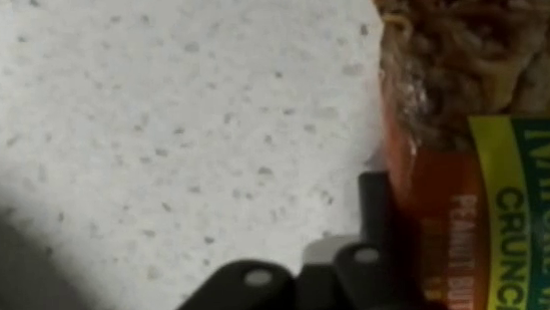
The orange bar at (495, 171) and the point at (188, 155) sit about 7.1 centimeters from each other.
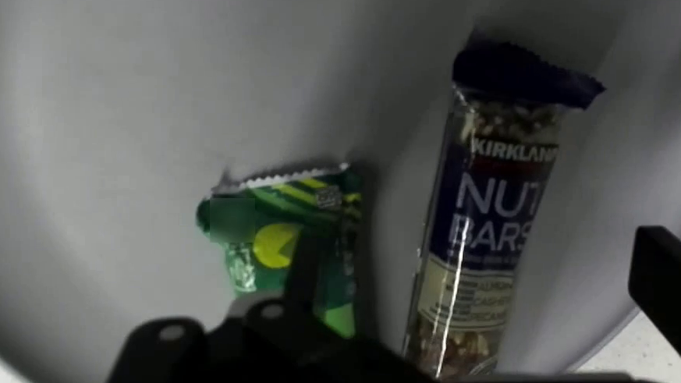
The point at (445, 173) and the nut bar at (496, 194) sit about 1.8 centimeters from each other.
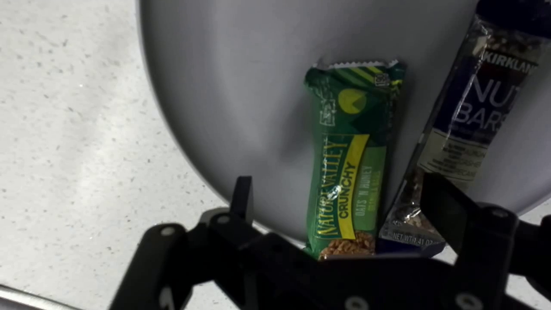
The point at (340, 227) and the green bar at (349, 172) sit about 3.7 centimeters from each other.
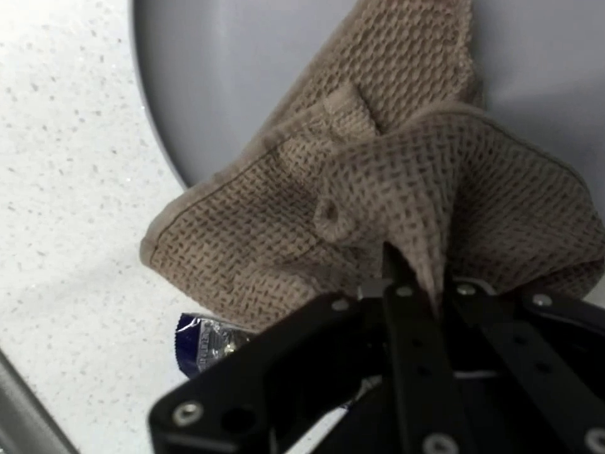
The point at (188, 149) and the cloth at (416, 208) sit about 13.0 centimeters from each other.
